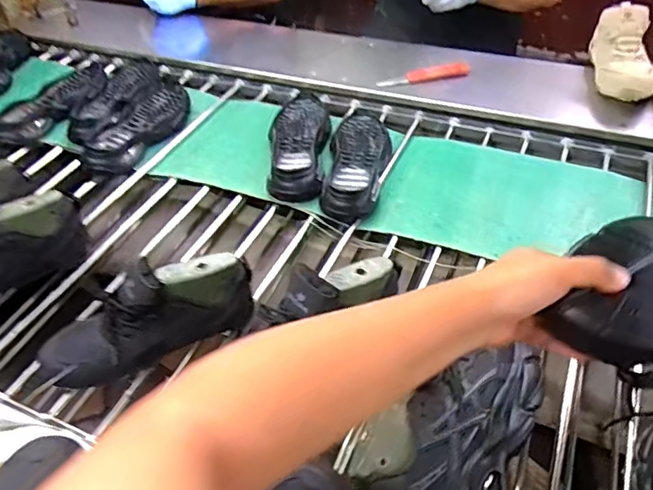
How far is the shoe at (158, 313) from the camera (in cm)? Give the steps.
Edges: (37, 359), (251, 270)
Actual size across the view ~ 28.4 cm
Size in the image = sqrt((251 - 37)**2 + (359 - 270)**2) = 232 px
Focal length ~ 540 px
Depth = focal length * actual size / size in the image = 540 * 28.4 / 232 = 66.1 cm
